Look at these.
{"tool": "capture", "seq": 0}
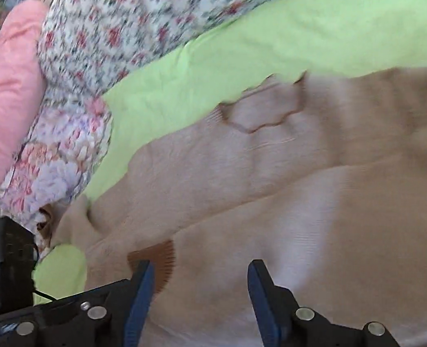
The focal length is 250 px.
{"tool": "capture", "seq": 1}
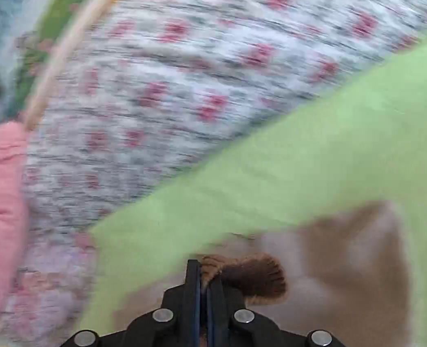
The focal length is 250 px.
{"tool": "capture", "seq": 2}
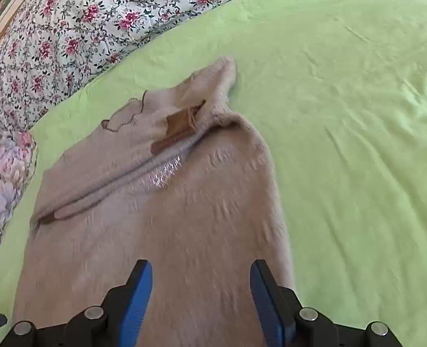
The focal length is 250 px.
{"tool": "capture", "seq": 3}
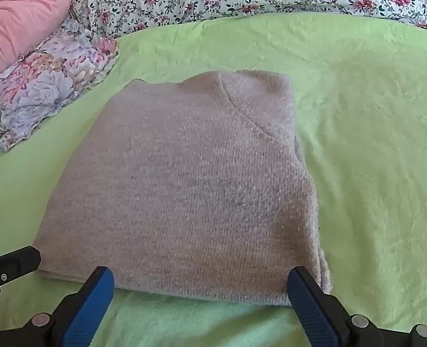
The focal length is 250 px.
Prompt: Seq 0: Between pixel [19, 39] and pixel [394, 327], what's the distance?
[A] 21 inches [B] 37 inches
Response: [B] 37 inches

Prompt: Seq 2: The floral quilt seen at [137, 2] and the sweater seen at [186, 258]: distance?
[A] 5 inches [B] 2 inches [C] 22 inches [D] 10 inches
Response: [C] 22 inches

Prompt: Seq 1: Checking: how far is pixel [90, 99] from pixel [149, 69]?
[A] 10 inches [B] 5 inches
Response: [B] 5 inches

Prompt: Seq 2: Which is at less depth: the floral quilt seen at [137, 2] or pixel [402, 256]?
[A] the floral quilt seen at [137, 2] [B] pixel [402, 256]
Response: [B] pixel [402, 256]

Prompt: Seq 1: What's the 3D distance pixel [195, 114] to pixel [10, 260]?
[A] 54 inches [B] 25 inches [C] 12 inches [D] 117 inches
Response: [B] 25 inches

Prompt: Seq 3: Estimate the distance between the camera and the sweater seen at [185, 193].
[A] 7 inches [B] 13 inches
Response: [A] 7 inches

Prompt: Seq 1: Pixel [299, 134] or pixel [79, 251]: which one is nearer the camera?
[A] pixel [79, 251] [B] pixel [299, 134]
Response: [B] pixel [299, 134]

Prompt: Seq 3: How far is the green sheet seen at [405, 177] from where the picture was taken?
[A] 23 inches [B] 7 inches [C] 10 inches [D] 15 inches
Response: [B] 7 inches

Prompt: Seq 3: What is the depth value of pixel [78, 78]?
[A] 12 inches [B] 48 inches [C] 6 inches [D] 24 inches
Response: [D] 24 inches

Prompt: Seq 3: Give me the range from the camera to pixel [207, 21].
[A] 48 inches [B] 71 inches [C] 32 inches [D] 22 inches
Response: [D] 22 inches

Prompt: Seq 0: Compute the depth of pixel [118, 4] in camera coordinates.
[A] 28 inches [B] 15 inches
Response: [B] 15 inches

